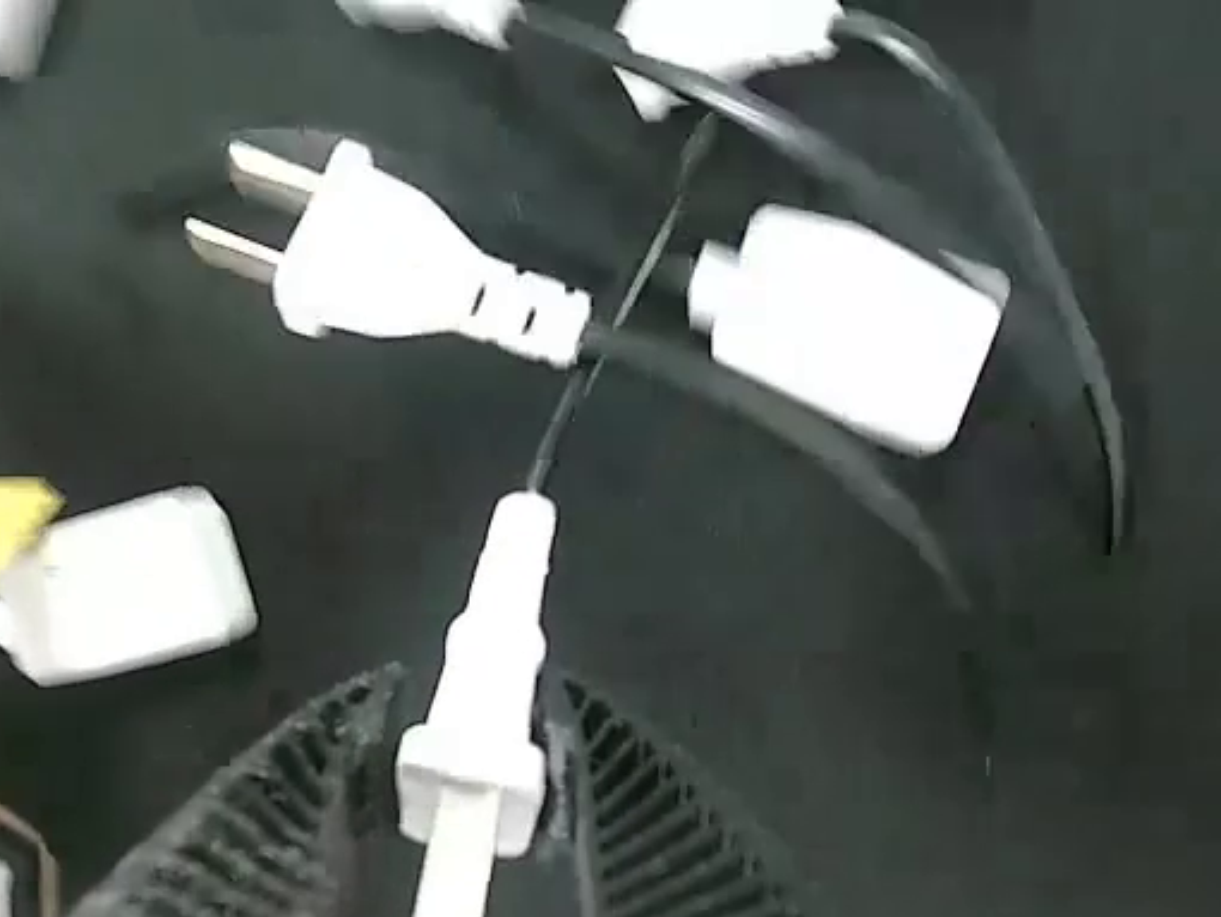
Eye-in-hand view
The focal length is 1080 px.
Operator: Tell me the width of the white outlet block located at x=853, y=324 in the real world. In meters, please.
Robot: 0.033 meters
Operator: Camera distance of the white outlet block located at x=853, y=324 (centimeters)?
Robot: 20.3 centimeters
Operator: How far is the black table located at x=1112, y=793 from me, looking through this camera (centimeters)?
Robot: 22.9 centimeters
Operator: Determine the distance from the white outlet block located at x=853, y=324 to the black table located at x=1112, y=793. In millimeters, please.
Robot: 115 millimeters
